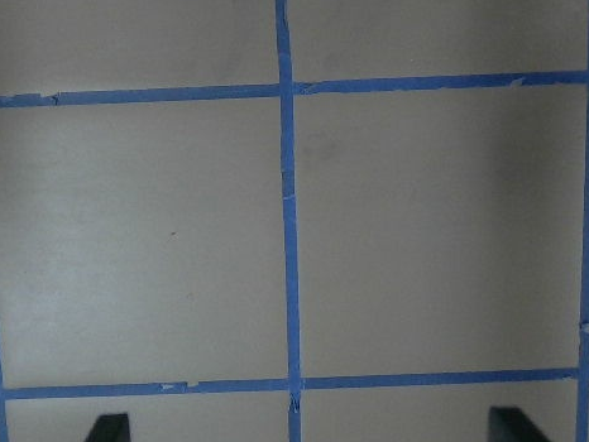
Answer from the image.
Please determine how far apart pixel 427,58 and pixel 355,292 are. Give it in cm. 19.2
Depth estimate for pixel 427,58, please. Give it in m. 0.450
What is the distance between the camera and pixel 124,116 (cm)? 44.7
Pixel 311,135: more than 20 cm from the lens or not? yes
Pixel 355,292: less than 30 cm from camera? no
